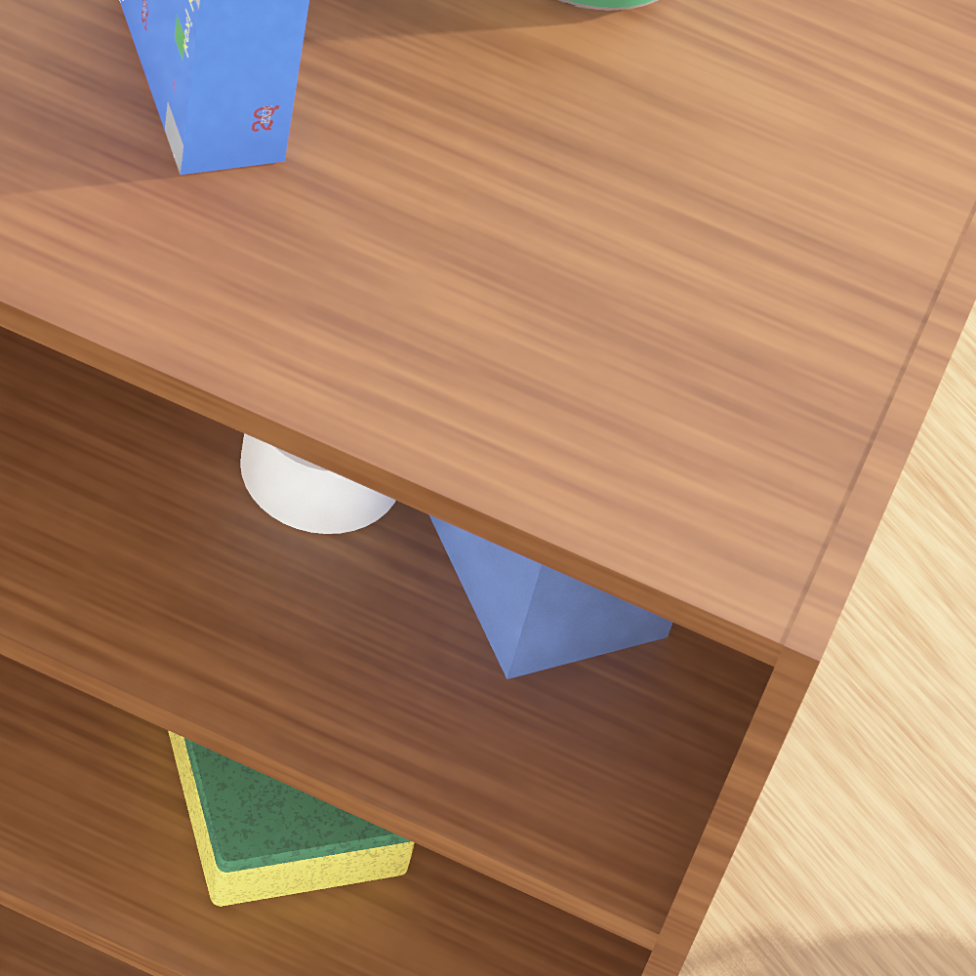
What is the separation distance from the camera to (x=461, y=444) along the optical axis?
2.222 ft

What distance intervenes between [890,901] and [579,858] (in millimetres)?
371

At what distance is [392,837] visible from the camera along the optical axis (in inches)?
35.32

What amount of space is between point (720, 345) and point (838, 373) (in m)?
0.03

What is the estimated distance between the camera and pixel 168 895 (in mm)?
903

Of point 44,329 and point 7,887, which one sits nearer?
point 44,329

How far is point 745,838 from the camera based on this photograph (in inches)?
44.22

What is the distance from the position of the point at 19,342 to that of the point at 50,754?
14.9cm

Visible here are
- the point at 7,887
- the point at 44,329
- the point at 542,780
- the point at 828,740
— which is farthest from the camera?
the point at 828,740

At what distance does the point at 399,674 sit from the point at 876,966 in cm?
36.7

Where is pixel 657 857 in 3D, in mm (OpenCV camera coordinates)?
(45, 99, 779)

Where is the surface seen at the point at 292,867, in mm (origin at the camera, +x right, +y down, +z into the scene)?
(-60, 117, 894)

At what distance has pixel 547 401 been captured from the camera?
689 mm

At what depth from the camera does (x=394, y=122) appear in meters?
0.74

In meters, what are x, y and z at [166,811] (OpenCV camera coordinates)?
(-0.102, 0.103, 0.921)

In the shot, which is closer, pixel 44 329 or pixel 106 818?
pixel 44 329

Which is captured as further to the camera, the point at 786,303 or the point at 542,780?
the point at 542,780

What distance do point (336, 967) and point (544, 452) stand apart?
0.902ft

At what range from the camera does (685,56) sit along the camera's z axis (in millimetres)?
769

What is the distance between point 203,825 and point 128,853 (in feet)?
0.10

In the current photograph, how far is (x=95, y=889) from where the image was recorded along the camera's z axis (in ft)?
2.95

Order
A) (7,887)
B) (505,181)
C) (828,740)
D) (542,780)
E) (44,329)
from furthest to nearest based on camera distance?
1. (828,740)
2. (7,887)
3. (542,780)
4. (505,181)
5. (44,329)

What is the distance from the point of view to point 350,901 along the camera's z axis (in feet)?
2.99
